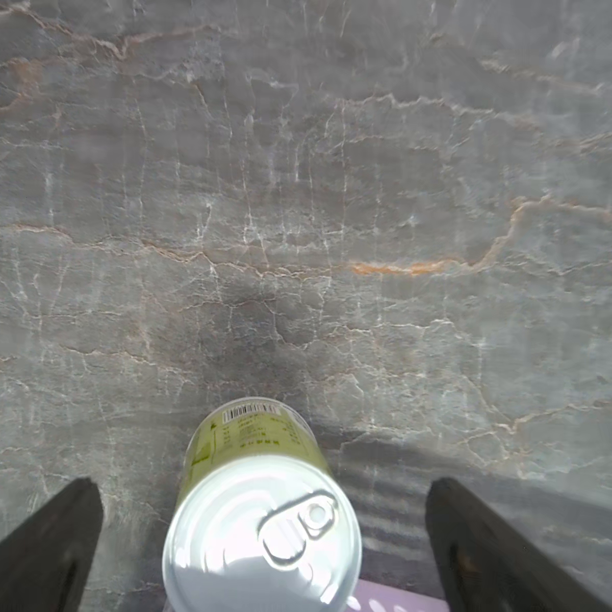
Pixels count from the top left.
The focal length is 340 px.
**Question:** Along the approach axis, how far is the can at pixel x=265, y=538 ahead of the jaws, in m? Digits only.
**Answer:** 0.016

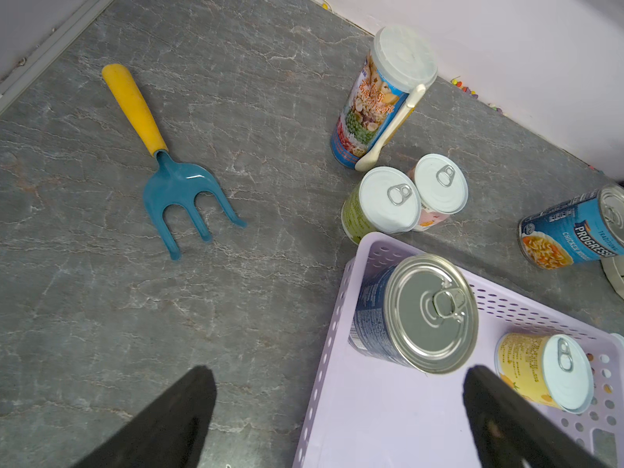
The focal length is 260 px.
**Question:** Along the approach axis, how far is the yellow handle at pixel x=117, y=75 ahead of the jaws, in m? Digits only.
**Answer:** 0.252

